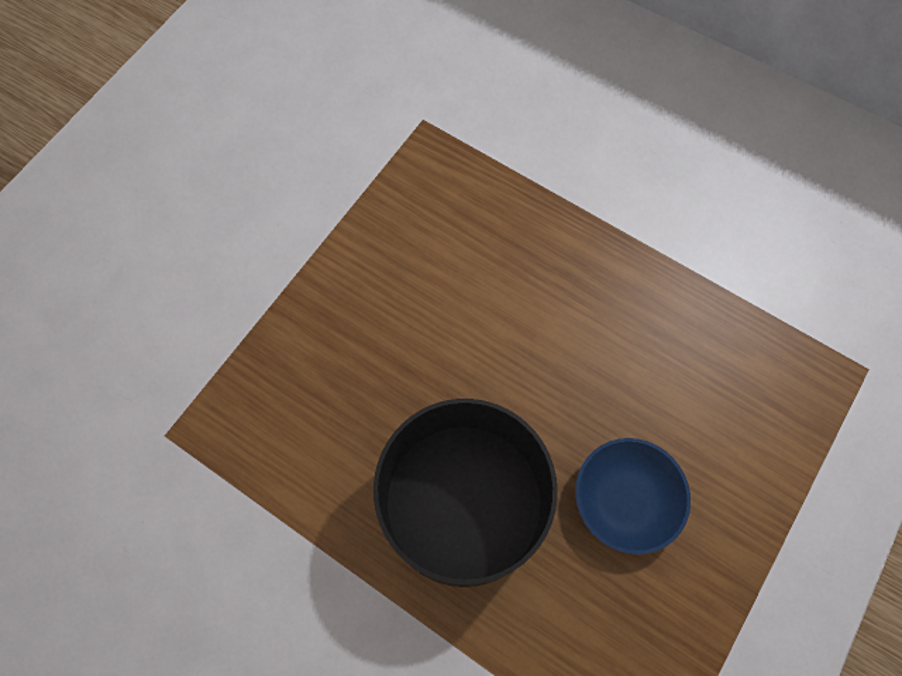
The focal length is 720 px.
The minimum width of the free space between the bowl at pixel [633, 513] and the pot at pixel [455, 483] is 2.3 centimetres.
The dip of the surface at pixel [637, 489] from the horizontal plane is 0 deg.
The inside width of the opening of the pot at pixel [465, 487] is 12.5 centimetres.
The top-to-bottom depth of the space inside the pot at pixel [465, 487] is 8.0 centimetres.
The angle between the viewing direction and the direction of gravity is 20 deg.
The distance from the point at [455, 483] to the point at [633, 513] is 14.7 centimetres.
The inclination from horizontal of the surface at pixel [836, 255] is 0 deg.
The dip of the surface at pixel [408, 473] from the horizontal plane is 0 deg.
